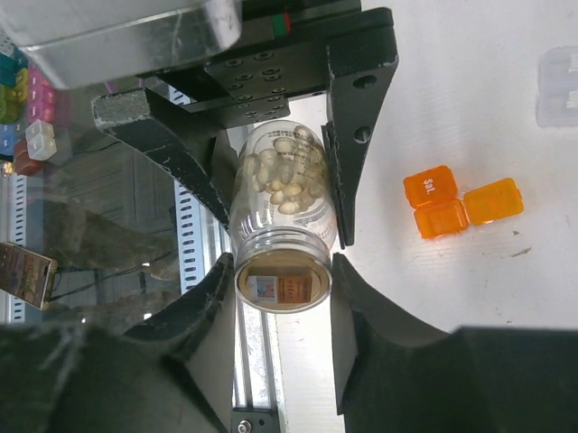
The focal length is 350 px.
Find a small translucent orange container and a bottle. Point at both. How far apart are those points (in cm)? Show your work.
Small translucent orange container: at (497, 200), depth ≈ 26.8 cm
Bottle: at (284, 223), depth ≈ 14.3 cm
Difference across the image ≈ 16.2 cm
Depth difference = 26.8 - 14.3 = 12.5 cm
Straight-line distance = sqrt(difference across the image^2 + depth difference^2) = sqrt(16.2^2 + 12.5^2) = 20.5 cm
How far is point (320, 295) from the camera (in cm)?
14.2
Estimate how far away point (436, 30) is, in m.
0.332
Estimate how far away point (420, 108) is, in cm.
33.1
